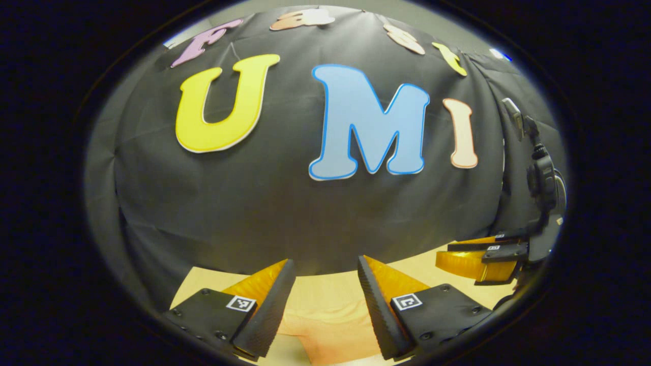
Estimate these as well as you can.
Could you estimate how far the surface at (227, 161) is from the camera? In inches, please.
14.4 in.
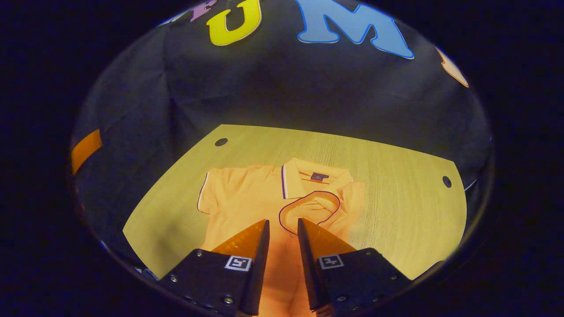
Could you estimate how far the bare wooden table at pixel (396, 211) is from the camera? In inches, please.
8.3 in.
